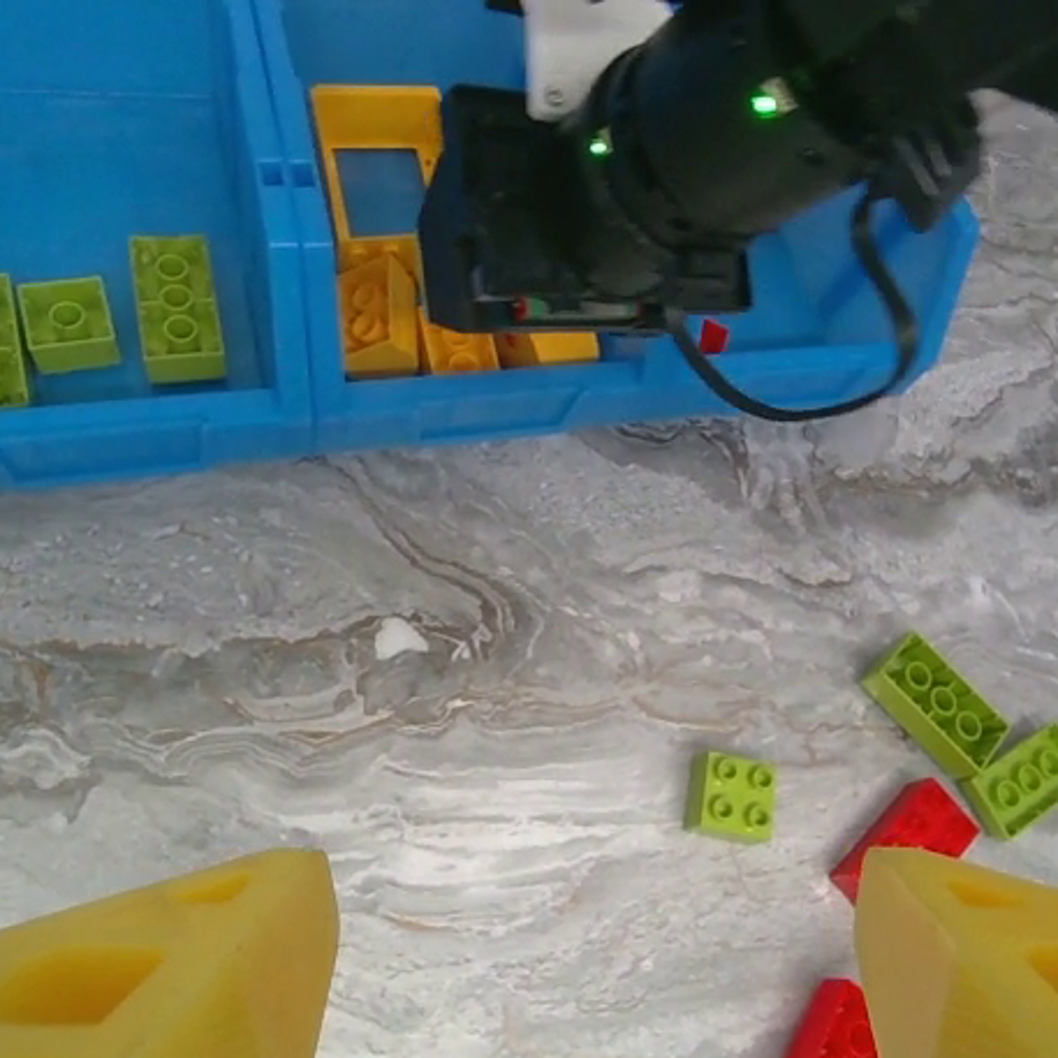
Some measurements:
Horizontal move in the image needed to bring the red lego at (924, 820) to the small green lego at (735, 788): left.
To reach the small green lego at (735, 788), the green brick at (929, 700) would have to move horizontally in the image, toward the left.
